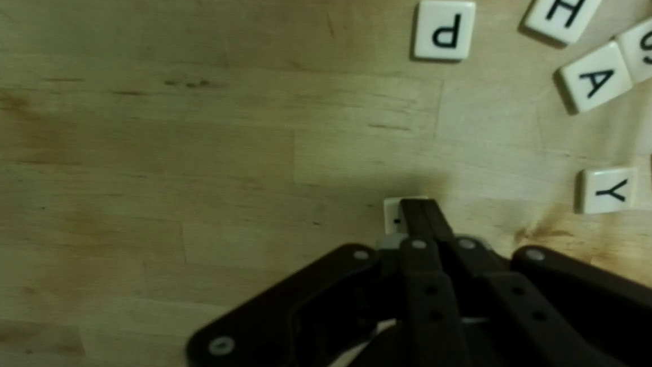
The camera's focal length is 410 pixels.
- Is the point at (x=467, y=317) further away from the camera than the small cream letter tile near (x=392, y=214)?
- No.
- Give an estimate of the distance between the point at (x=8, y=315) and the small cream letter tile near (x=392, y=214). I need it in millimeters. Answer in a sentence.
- Between the point at (x=8, y=315) and the small cream letter tile near (x=392, y=214), the distance is 213 mm.
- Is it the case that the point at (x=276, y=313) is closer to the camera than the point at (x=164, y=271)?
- Yes.
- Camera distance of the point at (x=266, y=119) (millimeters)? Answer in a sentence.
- The z-distance from the camera to the point at (x=266, y=119) is 166 mm.
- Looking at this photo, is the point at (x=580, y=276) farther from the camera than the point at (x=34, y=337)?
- No.
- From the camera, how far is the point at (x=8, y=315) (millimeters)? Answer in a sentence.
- Along the camera's viewing axis, the point at (x=8, y=315) is 228 mm out.
